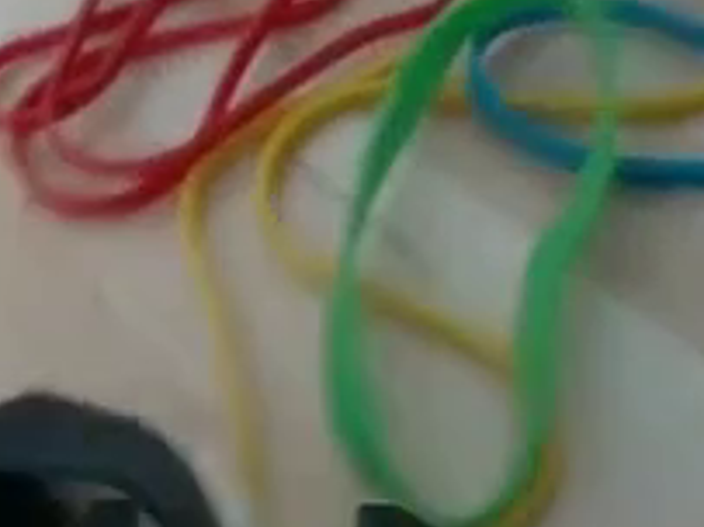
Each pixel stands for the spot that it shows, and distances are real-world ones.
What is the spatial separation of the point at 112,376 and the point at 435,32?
0.066 m

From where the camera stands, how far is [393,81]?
0.526ft

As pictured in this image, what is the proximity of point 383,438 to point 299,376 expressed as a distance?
0.53 inches

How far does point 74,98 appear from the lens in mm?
170

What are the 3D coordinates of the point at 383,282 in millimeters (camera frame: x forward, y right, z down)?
(143, 3, 3)

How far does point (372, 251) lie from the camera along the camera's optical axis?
14.7 cm

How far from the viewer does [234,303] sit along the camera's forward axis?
14.4cm

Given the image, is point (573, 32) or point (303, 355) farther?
point (573, 32)

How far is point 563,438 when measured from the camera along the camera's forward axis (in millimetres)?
127

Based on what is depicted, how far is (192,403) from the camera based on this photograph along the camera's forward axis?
0.444 ft

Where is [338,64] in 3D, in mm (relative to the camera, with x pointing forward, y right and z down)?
(168, -3, -29)

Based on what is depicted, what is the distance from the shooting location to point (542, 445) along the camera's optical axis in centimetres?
12.6

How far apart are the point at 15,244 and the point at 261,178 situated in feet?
0.119

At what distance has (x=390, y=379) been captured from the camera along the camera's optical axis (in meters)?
0.134

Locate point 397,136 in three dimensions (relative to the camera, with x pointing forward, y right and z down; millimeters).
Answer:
(155, 5, -17)

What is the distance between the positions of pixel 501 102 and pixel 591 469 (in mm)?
54

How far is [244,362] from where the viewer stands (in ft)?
0.453

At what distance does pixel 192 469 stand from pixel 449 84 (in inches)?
2.60

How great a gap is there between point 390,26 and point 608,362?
0.063 m
